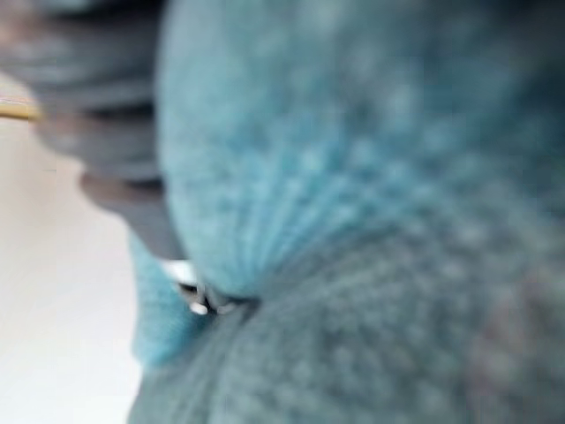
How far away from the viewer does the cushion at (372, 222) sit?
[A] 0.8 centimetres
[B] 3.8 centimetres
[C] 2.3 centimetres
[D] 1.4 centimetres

B

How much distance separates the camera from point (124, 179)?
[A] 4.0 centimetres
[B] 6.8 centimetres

B

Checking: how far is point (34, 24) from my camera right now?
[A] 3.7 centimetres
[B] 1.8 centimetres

A

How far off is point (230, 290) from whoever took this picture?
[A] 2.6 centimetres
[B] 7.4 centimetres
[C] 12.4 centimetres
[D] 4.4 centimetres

B

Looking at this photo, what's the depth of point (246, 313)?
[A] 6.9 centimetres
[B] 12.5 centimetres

A

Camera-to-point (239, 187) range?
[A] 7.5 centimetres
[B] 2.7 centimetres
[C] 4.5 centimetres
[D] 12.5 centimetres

C

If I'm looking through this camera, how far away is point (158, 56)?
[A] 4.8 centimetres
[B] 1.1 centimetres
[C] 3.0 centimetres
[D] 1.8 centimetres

A

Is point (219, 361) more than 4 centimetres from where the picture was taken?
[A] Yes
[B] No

A

